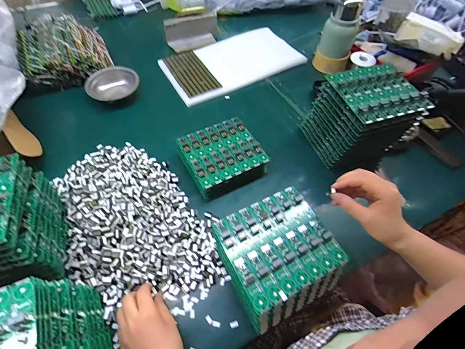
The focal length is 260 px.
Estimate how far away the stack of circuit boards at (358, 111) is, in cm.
55.4
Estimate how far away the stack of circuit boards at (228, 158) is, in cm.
54.4
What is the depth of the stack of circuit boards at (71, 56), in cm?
69.7
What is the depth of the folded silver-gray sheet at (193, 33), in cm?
80.1
